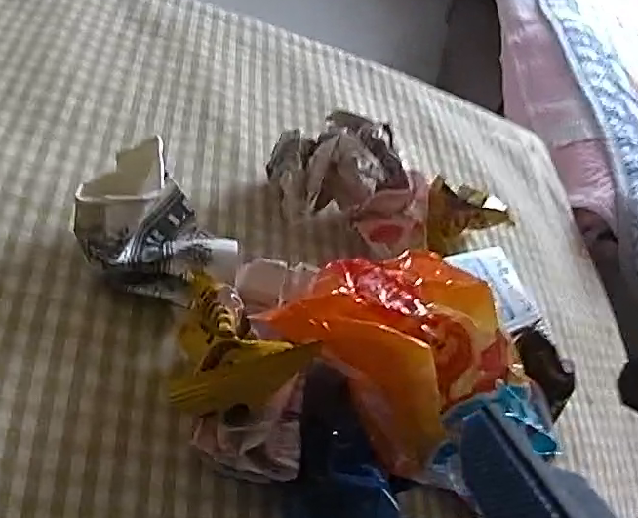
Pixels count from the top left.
[request] what's the real distance the spot at pixel (75, 504) to the spot at pixel (273, 0)
Answer in a sentence.
[reply] Going straight from the spot at pixel (75, 504) to the spot at pixel (273, 0) covers 147.9 centimetres.
[request] Find the difference in distance from the camera, the spot at pixel (304, 433) versus the spot at pixel (75, 504). Answer in a sentence.
[reply] The difference in camera distance, the spot at pixel (304, 433) minus the spot at pixel (75, 504), is 4.0 centimetres.
[request] Can you tell me which is farther away, the spot at pixel (405, 22) or the spot at pixel (349, 227)? Answer in a sentence.
[reply] Looking at the spot at pixel (405, 22) and the spot at pixel (349, 227), the one further back is the spot at pixel (405, 22).
[request] Determine whether the spot at pixel (273, 0) is located at a distance greater than 200 centimetres from the camera.
[reply] No
[request] At what distance from the camera does the spot at pixel (625, 96) appear? Answer in a sentence.
[reply] The estimated depth of the spot at pixel (625, 96) from the camera is 70.4 centimetres.
[request] What distance is the spot at pixel (447, 3) from the camera at? Answer in a sentence.
[reply] The camera's distance to the spot at pixel (447, 3) comes out to 209.3 centimetres.
